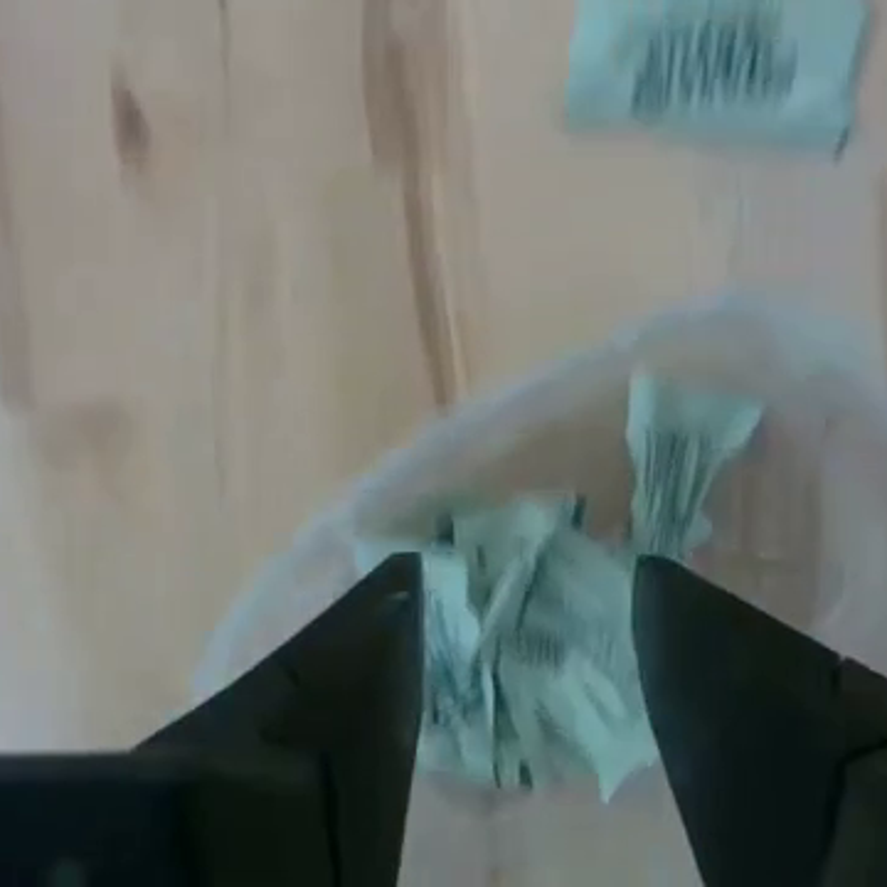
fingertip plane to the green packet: 9.1 centimeters
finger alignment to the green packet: right 4.0 centimeters, up 7.4 centimeters
